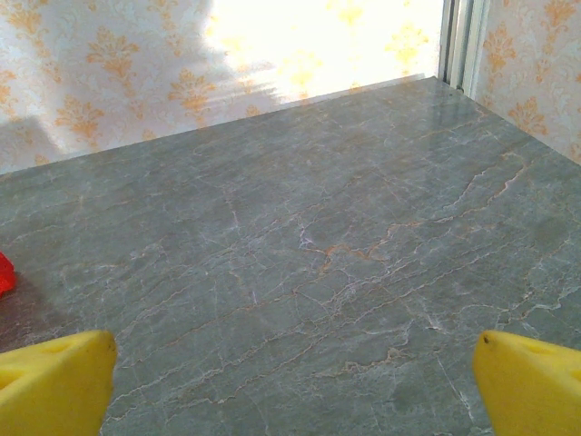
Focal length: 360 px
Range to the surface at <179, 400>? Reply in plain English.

About 18.0 cm from the camera.

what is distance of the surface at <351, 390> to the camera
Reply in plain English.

It's about 17.1 cm away.

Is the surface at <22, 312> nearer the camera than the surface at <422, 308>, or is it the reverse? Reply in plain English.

The surface at <422, 308> is the nearer one.

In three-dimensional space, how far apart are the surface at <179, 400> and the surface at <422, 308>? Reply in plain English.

That's roughly 13.9 cm.

